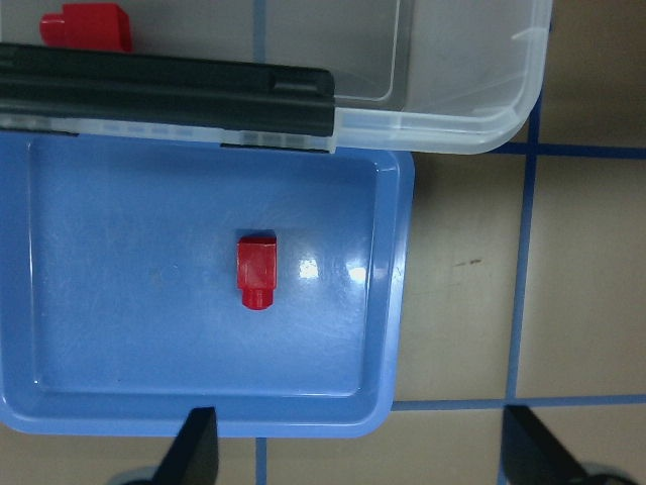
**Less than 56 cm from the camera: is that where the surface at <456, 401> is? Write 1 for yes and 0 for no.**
1

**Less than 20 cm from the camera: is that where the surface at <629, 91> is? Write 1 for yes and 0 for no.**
0

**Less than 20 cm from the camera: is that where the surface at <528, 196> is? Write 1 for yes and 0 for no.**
0

